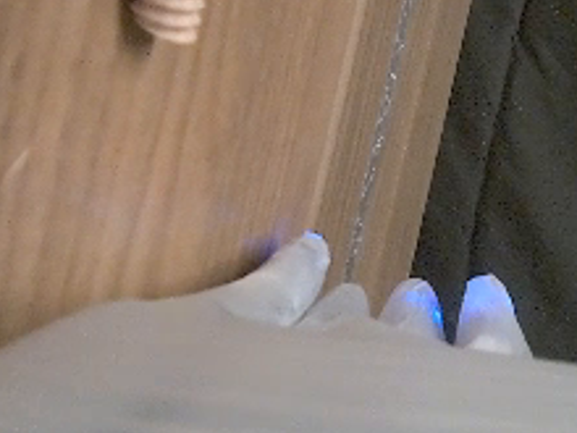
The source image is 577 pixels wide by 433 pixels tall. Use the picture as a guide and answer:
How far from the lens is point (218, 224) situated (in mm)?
171

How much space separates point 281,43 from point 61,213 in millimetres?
90

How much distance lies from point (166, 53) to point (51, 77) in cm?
3.0

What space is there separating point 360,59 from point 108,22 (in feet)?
0.525

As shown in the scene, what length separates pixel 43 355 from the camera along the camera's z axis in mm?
89

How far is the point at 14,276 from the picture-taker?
11.1 centimetres

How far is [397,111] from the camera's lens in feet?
1.143

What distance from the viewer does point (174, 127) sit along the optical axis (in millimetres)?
143

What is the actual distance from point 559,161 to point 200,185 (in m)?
0.458

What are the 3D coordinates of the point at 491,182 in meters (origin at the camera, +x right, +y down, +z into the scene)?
(0.197, -0.032, 0.540)

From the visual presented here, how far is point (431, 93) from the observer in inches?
17.75

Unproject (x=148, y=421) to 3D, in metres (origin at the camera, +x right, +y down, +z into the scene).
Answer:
(-0.015, 0.022, 0.074)

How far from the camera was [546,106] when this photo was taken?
52.8 cm

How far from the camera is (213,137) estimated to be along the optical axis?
0.521 feet

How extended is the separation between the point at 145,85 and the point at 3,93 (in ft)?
0.107

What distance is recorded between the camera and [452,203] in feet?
1.801

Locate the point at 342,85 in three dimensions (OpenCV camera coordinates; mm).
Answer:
(24, -49, 244)

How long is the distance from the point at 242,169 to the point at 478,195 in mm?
413
